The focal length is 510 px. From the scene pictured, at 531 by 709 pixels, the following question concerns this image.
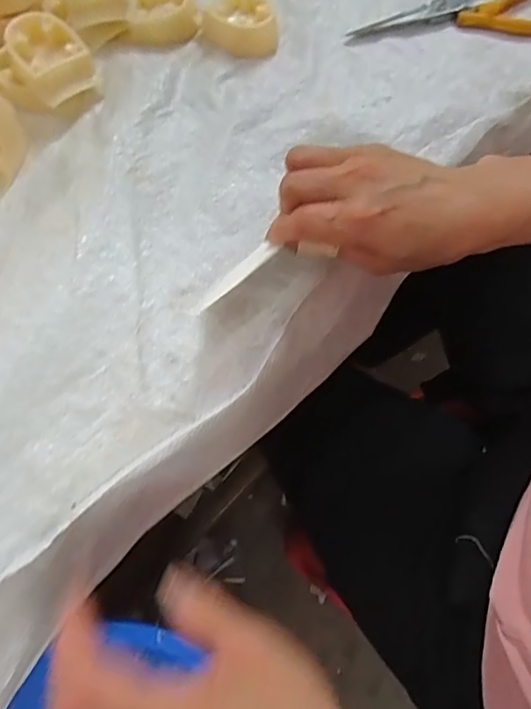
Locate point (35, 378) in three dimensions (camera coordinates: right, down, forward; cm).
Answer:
(-12.9, 1.3, 29.5)

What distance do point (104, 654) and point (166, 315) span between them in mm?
176

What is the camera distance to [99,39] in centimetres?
39.0

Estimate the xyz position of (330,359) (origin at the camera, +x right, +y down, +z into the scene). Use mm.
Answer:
(48, 3, 369)

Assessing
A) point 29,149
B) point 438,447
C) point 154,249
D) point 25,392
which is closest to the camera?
point 25,392

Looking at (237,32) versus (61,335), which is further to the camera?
(237,32)

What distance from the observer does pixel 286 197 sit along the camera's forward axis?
0.936 ft

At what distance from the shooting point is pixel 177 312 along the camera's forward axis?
0.317 m

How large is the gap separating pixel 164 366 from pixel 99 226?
0.102m

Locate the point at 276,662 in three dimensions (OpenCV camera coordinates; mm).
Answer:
(5, 135, 230)

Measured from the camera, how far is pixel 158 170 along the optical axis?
351mm

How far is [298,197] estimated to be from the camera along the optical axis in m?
0.283

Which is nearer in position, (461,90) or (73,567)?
(73,567)

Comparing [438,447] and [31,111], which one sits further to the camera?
[438,447]

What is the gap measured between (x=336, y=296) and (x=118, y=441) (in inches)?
6.38

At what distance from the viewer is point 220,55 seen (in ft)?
1.268

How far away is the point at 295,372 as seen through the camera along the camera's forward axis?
0.351 meters

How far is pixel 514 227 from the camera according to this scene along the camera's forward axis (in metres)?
0.269

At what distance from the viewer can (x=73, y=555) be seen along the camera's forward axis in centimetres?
30.2

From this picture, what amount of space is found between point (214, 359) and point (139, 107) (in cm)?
19.8

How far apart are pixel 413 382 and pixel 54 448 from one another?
32.70 inches

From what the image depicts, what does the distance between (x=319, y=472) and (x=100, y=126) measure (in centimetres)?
32.2

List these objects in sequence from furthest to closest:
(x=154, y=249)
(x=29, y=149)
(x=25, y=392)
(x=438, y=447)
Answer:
(x=438, y=447)
(x=29, y=149)
(x=154, y=249)
(x=25, y=392)
